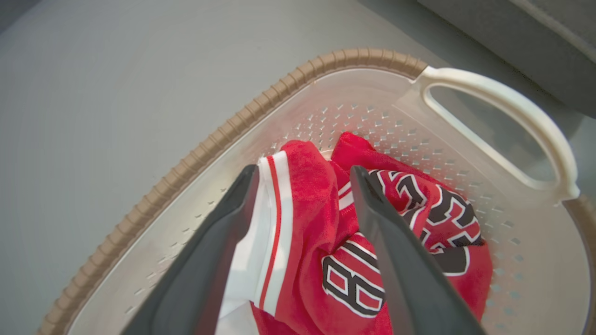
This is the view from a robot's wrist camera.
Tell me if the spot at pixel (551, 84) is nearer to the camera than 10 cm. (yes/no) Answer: No
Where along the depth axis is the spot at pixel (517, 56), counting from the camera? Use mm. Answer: 253
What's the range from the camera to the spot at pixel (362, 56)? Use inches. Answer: 5.5
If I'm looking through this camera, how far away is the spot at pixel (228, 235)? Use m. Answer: 0.073
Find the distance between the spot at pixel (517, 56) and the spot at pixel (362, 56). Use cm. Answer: 25.0
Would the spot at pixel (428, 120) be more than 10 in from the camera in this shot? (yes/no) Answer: No
